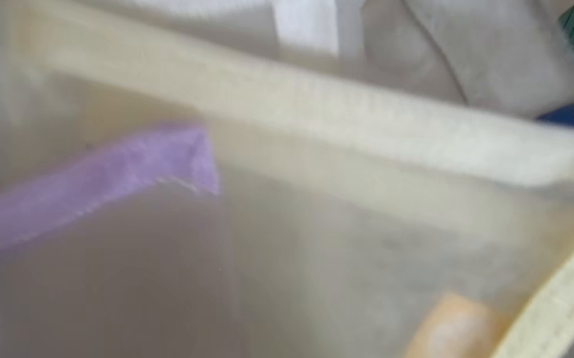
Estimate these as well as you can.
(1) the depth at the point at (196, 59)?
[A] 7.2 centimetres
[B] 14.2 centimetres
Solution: A
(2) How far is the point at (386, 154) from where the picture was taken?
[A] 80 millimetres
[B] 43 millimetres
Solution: A
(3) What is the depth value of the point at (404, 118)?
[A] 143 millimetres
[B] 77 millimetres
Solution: B
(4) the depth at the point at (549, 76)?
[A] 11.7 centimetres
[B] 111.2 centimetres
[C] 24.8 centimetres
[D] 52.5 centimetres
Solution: A
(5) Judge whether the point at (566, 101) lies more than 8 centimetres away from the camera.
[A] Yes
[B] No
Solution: A
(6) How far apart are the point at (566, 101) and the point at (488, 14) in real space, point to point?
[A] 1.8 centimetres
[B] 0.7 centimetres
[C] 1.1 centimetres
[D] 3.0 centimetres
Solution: D
